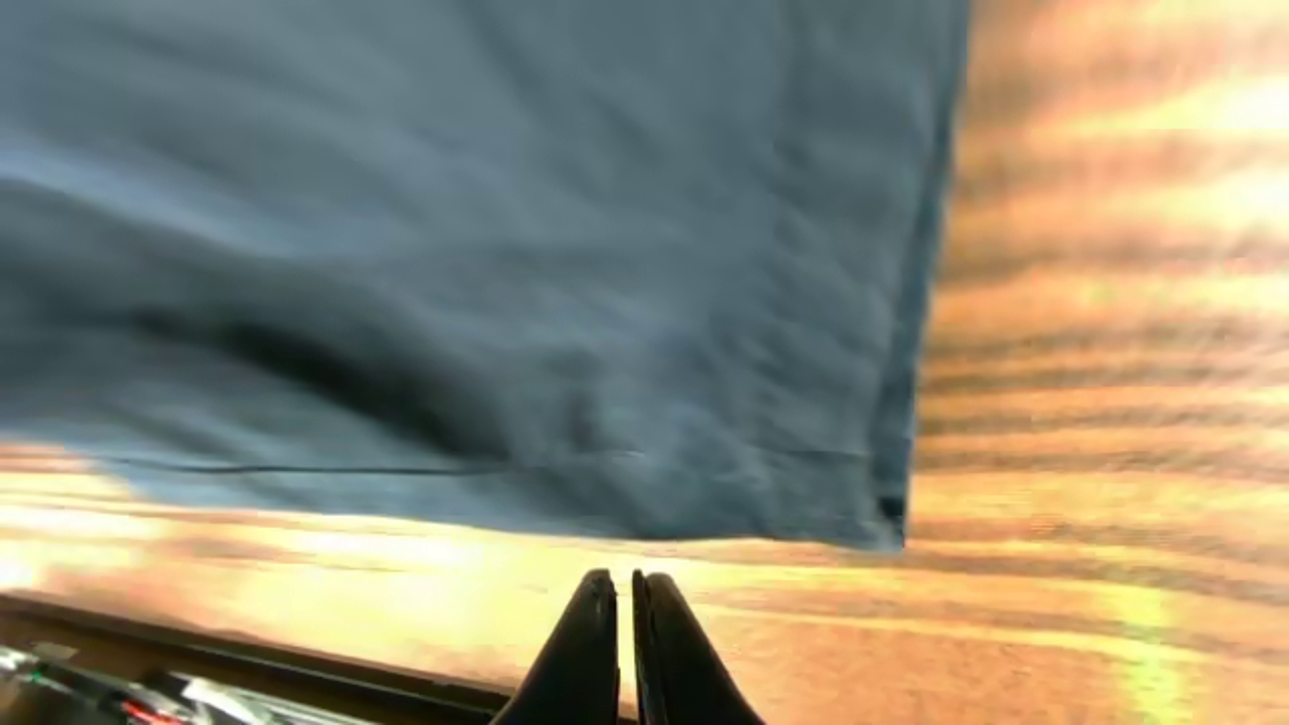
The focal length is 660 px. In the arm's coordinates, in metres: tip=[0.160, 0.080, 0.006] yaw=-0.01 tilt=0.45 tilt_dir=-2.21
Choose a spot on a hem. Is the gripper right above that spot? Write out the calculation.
Hem: at (685, 500)
Spot straight below the gripper: (672, 485)
Offset right in the image ~ 0.002 m
Offset up in the image ~ -0.003 m
Image right, in the arm's axes = (cos(yaw), sin(yaw)) = (cos(-0.01), sin(-0.01)) = (1.000, -0.010)
Image up, in the arm's axes = (-sin(yaw), cos(yaw)) = (0.010, 1.000)
Move = offset right * image right + offset up * image up = 0.002 * (1.000, -0.010) + (-0.003) * (0.010, 1.000) = (0.002, -0.003) m
New position = tip + move = (0.160, 0.080) + (0.002, -0.003) = (0.162, 0.077) m
Length of the move = sqrt(0.002**2 + (-0.003)**2) = 0.004 m
Lined up (within 0.02 m)? 0.004 < 0.02, so yes
